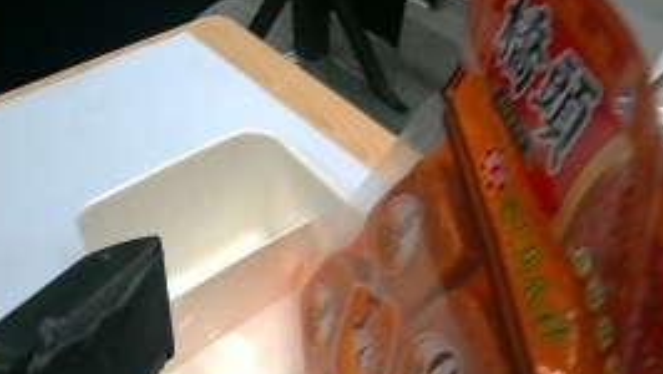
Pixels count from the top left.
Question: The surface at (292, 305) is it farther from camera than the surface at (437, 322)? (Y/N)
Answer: Y

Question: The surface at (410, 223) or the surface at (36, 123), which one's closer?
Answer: surface at (410, 223)

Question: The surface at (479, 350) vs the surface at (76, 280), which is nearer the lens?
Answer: surface at (76, 280)

